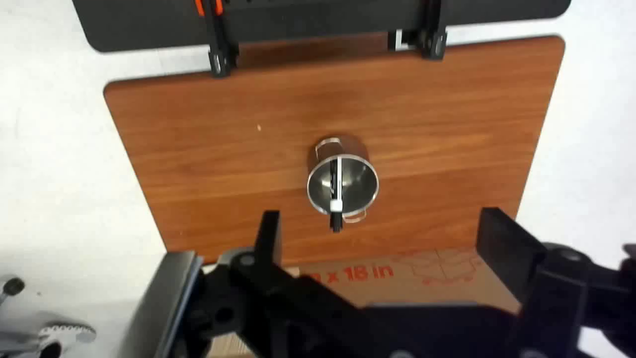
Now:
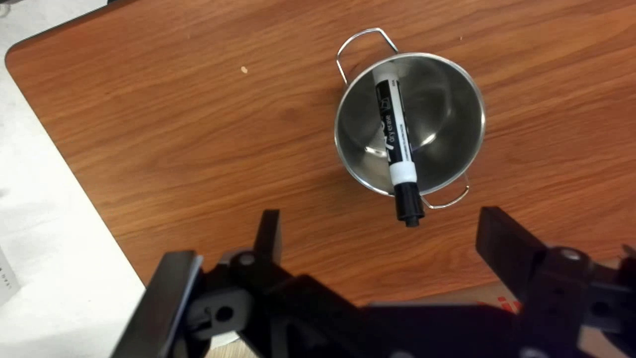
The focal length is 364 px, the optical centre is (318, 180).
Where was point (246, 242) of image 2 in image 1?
[235, 218]
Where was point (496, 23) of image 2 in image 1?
[395, 132]
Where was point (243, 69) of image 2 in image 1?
[258, 127]
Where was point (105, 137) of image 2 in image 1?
[160, 148]
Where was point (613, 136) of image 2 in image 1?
[441, 192]
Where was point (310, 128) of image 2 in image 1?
[289, 164]
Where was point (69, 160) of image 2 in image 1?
[131, 156]
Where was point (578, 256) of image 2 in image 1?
on the gripper
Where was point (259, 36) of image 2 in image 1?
[272, 113]
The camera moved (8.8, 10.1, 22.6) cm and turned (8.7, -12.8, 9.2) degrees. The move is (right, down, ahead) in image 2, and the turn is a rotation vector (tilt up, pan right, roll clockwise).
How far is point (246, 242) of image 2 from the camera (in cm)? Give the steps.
Match in image 1: (235, 218)
Lens distortion: small
With the camera's turn undone = (235, 218) rotated by (-8.7, 12.8, -9.2) degrees = (328, 280)
Disparity in x = 328 - 246 = 82 px
Pixels from centre = 328 - 318 = 10 px
Depth = (focal length * move right - pixels from centre * move ahead) / disparity = (364 * 8.8 - 10 * 22.6) / 82 = (3203.2 - 226) / 82 = 2977.2 / 82 = 36.3 cm
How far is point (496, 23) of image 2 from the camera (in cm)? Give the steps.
Match in image 1: (395, 132)
Lens distortion: small
With the camera's turn undone = (395, 132) rotated by (-8.7, 12.8, -9.2) degrees = (479, 167)
Disparity in y = 167 - 23 = 144 px
Pixels from centre = 167 - 180 = -13 px
Depth = (focal length * move down - pixels from centre * move ahead) / disparity = (364 * 10.1 - (-13) * 22.6) / 144 = (3676.4 - (-293.8)) / 144 = 3970.2 / 144 = 27.6 cm
